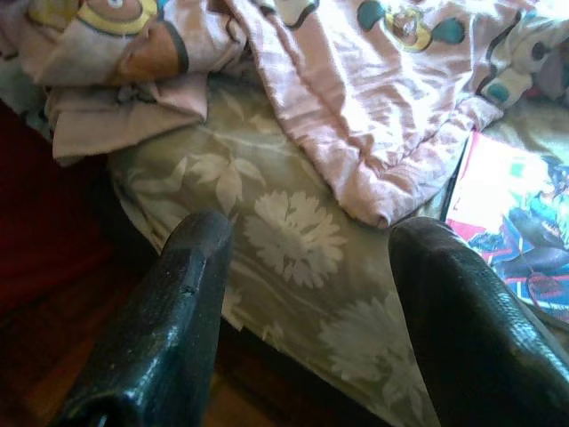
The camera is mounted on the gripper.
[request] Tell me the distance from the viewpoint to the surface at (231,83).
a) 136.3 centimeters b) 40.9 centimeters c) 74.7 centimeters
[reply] b)
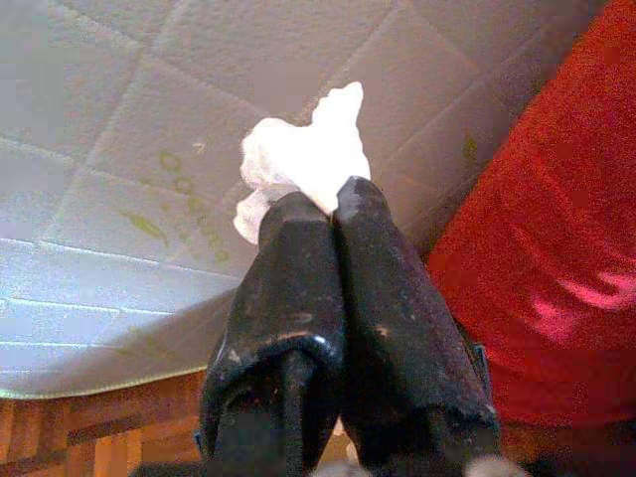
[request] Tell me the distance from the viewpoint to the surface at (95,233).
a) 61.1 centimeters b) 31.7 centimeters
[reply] b)
